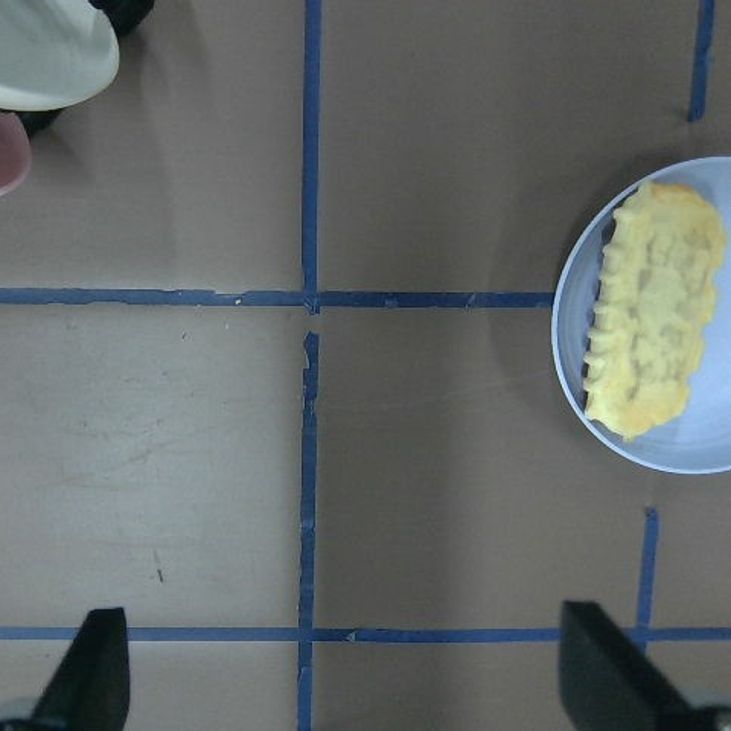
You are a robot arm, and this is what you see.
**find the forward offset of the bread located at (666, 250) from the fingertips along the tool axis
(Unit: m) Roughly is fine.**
0.27 meters

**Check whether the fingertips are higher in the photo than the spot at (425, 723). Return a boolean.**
True

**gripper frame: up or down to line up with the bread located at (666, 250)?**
Up

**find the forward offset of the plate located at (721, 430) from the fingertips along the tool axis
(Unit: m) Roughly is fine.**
0.31 meters

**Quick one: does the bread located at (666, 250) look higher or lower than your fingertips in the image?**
Higher

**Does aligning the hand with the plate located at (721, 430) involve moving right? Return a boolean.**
True

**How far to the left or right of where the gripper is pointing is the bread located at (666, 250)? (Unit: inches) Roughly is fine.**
Right by 8 inches

